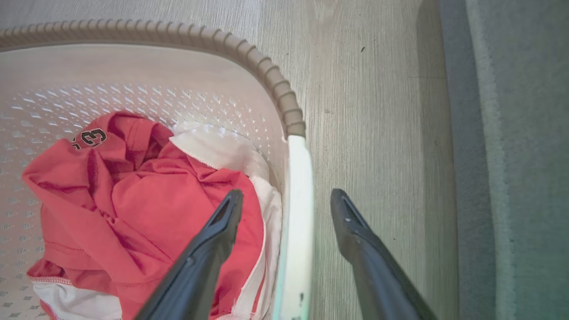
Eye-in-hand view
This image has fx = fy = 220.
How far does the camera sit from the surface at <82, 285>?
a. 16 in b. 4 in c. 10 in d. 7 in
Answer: d. 7 in
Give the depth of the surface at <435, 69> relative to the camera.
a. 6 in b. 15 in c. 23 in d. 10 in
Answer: d. 10 in
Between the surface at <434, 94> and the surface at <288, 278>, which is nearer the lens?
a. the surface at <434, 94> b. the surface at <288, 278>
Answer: b. the surface at <288, 278>
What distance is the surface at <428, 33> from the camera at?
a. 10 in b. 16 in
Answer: a. 10 in
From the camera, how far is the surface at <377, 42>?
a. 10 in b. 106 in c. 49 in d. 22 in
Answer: a. 10 in
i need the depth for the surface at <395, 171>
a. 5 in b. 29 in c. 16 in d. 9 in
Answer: d. 9 in
